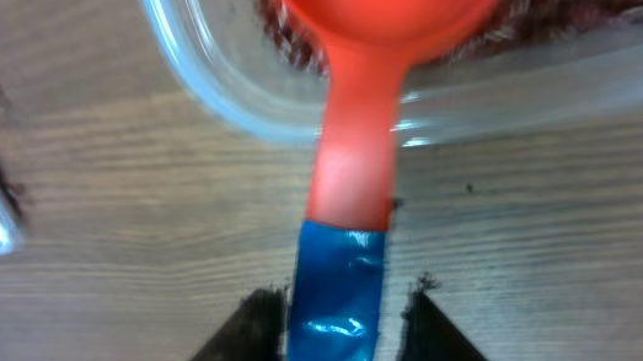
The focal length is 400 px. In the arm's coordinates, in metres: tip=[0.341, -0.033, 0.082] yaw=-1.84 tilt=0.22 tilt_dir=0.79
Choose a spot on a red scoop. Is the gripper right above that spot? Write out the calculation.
Red scoop: pixel (391, 1)
Spot straight below the gripper: (347, 311)
Offset right in the image ~ 0.006 m
Offset up in the image ~ 0.070 m
Image right, in the arm's axes = (cos(yaw), sin(yaw)) = (cos(-1.84), sin(-1.84)) = (-0.266, -0.964)
Image up, in the arm's axes = (-sin(yaw), cos(yaw)) = (0.964, -0.266)
Move = offset right * image right + offset up * image up = 0.006 * (-0.266, -0.964) + 0.070 * (0.964, -0.266) = (0.066, -0.024) m
Target = tip + move = (0.341, -0.033) + (0.066, -0.024) = (0.407, -0.057) m
Length of the move = sqrt(0.066**2 + (-0.024)**2) = 0.070 m
Lined up (within 0.02 m)? 0.070 >= 0.02, so no
